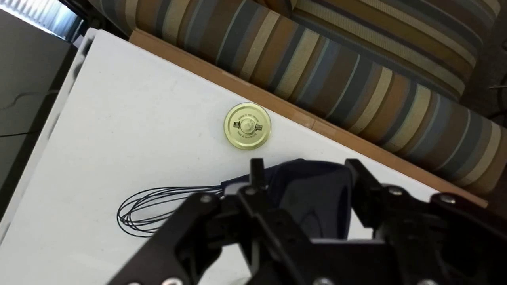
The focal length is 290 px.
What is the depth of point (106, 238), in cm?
41.9
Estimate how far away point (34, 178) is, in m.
0.41
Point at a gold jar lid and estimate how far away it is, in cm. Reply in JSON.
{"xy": [247, 124], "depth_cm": 41.0}
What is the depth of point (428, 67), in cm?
63.8
